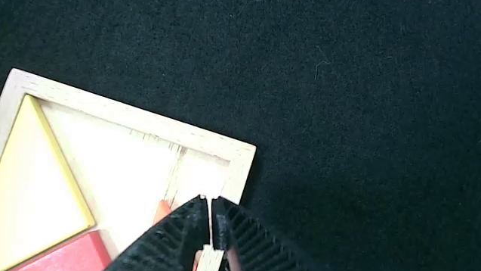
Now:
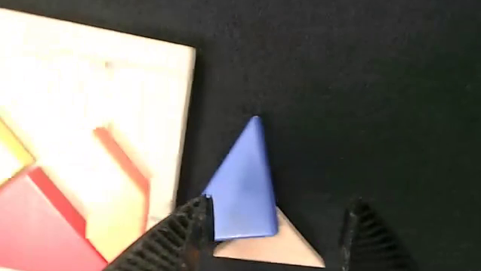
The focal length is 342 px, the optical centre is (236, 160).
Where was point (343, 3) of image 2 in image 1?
[366, 131]
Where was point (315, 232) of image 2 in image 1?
out of view
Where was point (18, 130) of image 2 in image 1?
[89, 195]
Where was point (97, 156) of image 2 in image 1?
hidden
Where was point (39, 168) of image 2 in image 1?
[97, 232]
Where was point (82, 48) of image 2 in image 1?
[167, 136]
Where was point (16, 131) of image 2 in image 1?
[87, 195]
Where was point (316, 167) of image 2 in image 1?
[342, 259]
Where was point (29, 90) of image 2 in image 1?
[110, 163]
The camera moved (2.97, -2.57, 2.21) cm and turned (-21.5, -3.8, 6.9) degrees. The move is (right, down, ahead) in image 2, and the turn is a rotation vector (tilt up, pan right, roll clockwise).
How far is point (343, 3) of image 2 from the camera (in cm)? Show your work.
In image 1: (366, 131)
Lens distortion: small
Corrected for the turn = (366, 131) rotated by (21.5, 3.8, -6.9) degrees = (397, -33)
Shift in x = 397 − 343 = 54 px
Pixels from centre = 397 − 236 = 161 px
Depth = (focal length × move right − pixels from centre × move ahead) / shift = (342 × 2.97 − 161 × 2.21) / 54 = (1015.74 − 355.81) / 54 = 659.93 / 54 = 12.2 cm
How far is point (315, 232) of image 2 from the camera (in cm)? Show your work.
In image 1: out of view, so can't triangulate
Depth ≈ 15.2 cm
